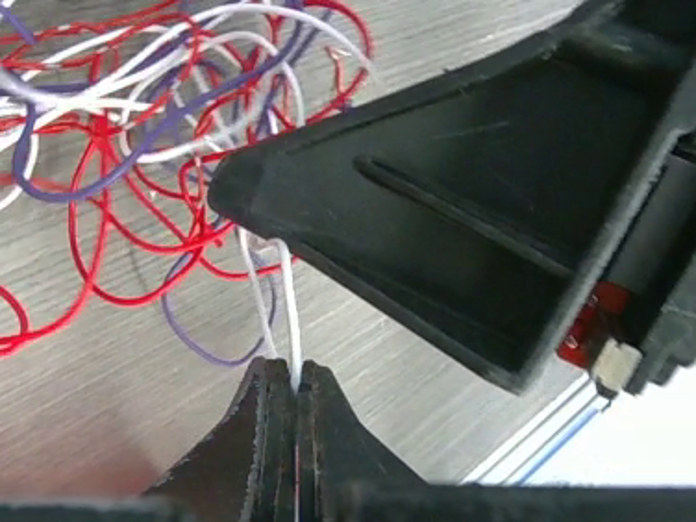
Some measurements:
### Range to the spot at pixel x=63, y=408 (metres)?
0.245

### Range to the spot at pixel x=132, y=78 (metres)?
0.190

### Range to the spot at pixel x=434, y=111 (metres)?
0.142

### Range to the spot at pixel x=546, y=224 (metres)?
0.141

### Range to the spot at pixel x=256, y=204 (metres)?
0.153

